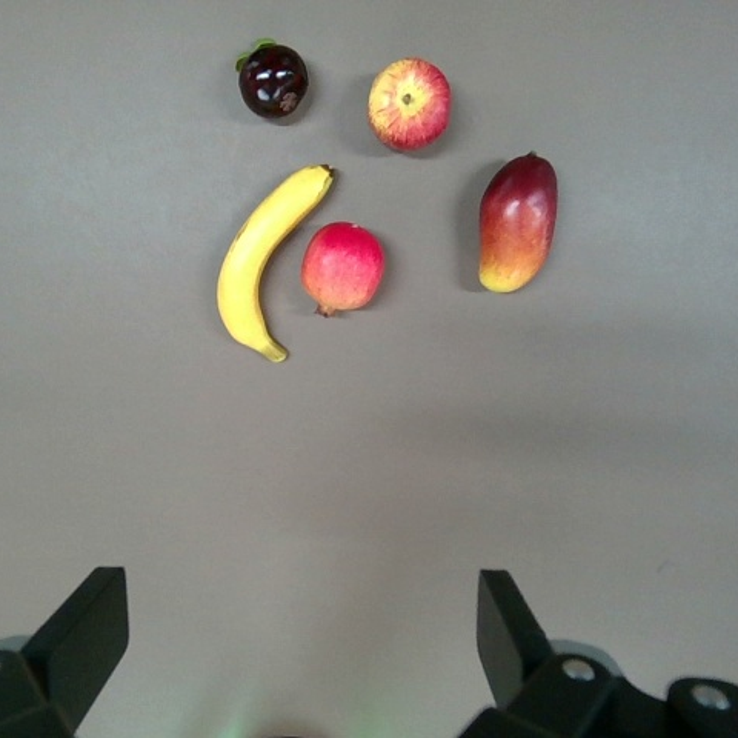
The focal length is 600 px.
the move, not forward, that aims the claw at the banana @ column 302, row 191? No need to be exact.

0.02 metres left and 0.20 metres up

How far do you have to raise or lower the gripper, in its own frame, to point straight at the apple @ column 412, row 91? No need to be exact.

0.26 metres up

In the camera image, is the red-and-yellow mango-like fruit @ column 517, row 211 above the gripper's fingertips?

yes

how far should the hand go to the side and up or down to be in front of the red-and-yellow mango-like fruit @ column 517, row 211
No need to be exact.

0.16 metres right and 0.17 metres up

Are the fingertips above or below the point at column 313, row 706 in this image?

above

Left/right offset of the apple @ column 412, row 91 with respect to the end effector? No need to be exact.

0.07 metres right

